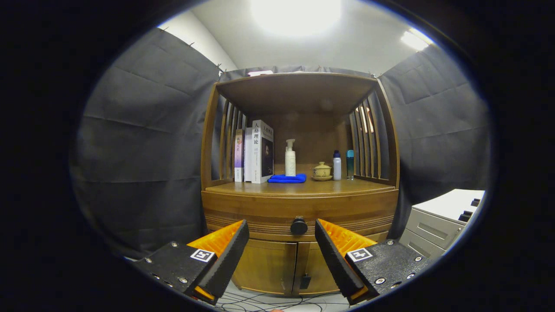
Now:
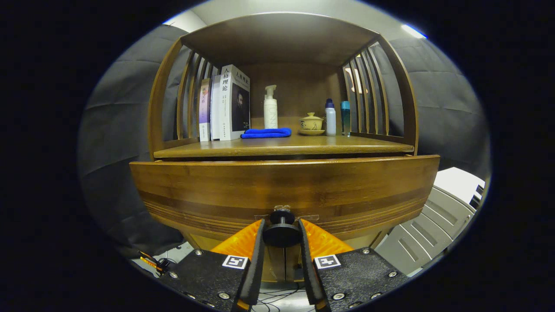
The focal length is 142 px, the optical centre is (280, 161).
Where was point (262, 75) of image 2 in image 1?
[282, 123]
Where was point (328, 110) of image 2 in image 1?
[335, 159]
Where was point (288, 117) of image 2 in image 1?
[303, 164]
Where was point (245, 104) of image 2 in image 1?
[270, 153]
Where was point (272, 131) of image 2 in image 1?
[291, 178]
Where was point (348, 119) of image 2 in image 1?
[352, 164]
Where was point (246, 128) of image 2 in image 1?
[270, 173]
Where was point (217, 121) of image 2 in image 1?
[250, 167]
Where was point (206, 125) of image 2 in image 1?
[240, 169]
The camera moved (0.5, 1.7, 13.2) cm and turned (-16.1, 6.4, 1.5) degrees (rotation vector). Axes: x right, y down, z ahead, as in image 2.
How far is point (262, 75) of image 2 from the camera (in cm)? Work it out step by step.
Same point in image 1: (282, 123)
Lens distortion: too large to triangulate
Depth by eye ≈ 47.9 cm
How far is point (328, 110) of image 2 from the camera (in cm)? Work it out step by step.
Same point in image 1: (335, 159)
Lens distortion: too large to triangulate
Depth by eye ≈ 40.5 cm
